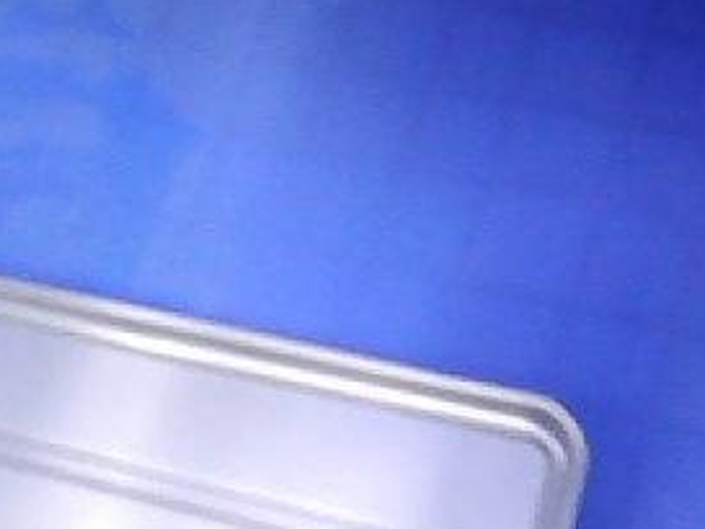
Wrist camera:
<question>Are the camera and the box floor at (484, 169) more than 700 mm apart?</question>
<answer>no</answer>
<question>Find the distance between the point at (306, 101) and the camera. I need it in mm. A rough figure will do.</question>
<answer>408</answer>
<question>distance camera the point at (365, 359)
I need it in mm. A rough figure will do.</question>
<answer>361</answer>
